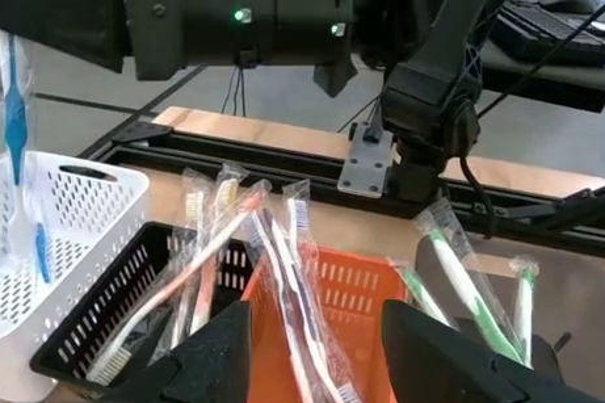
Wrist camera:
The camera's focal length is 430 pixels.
- Should you shift left or right to be lined up with the black bin at <121, 282>?
A: right
B: left
- B: left
- Compute the lateral displacement of the black frame rail at <274, 167> from the center of the fingertips. Measure in m.
- Left 0.012 metres.
- from the fingertips, is the orange bin at <357, 282> under 0.098 metres away
A: No
B: Yes
- A: No
- What is the forward (approach-axis) distance from the jaw tips to the black bin at <121, 282>?
A: 0.109 metres
B: 0.058 metres
C: 0.206 metres
- C: 0.206 metres
